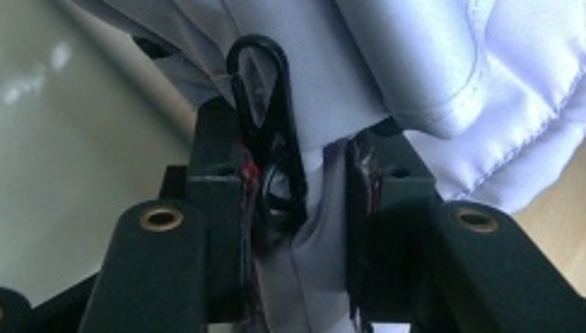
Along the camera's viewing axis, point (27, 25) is 25 centimetres out.
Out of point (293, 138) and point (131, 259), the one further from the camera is point (293, 138).
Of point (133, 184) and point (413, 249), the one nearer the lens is point (413, 249).
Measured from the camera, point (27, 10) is 25 centimetres away.
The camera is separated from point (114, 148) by 25 centimetres.
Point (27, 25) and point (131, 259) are 23 centimetres apart.
